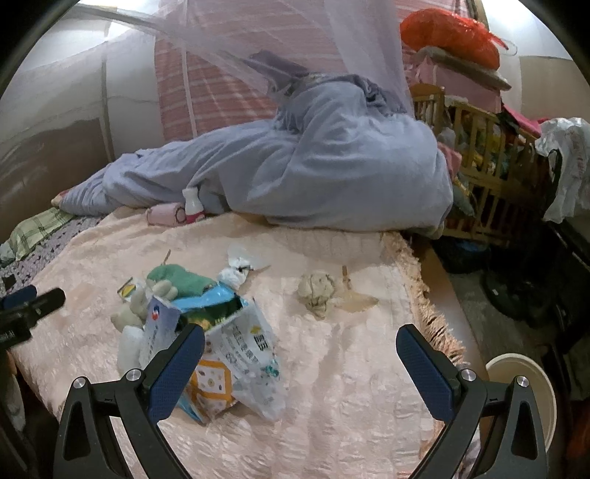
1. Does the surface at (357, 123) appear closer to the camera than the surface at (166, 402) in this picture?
no
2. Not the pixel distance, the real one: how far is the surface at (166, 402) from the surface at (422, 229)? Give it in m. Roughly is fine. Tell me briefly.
Looks like 0.44 meters.
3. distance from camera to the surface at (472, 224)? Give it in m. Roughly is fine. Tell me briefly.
0.85 meters from the camera.
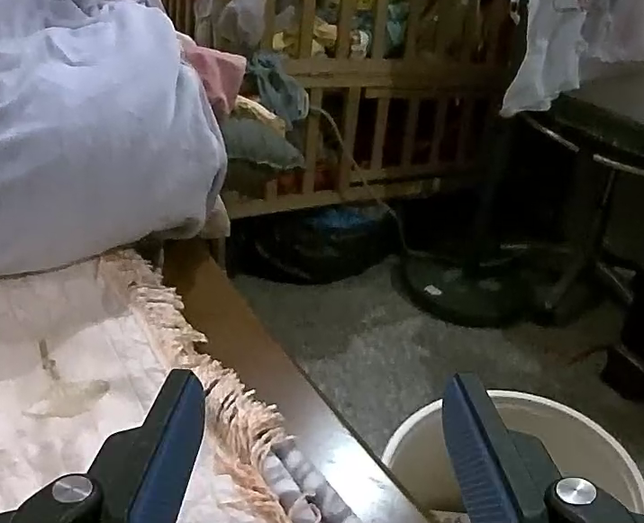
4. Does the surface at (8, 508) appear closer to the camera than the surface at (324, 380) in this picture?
yes
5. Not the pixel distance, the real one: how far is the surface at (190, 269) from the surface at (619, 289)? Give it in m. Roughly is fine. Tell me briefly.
Looks like 1.19 meters.
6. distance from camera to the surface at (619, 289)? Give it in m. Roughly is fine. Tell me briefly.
1.31 meters from the camera.
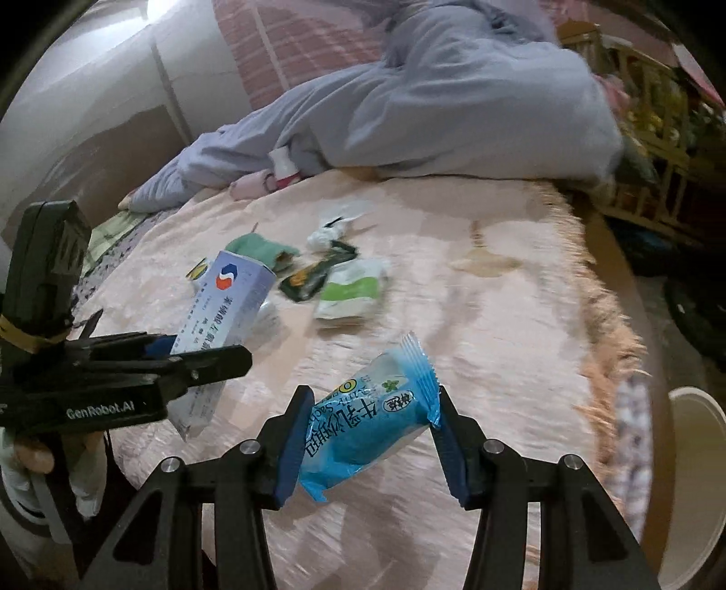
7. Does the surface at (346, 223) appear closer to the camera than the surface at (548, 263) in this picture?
no
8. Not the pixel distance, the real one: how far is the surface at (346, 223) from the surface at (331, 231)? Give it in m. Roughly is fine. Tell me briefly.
Looks like 0.03 meters.
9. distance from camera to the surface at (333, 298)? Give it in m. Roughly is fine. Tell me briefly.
0.25 meters from the camera.
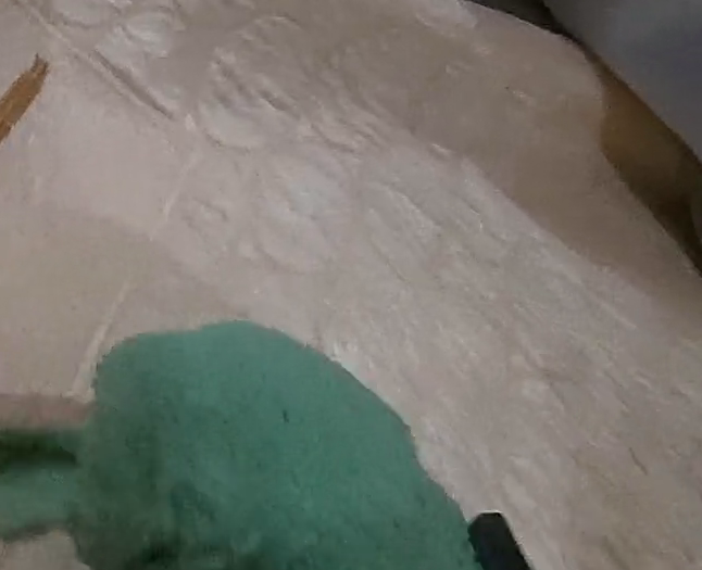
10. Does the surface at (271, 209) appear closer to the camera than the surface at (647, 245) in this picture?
yes
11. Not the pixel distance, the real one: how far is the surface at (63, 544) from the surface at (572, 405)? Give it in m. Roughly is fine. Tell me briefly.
Looks like 0.14 meters.
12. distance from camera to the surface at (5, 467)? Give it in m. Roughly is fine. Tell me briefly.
0.11 meters from the camera.
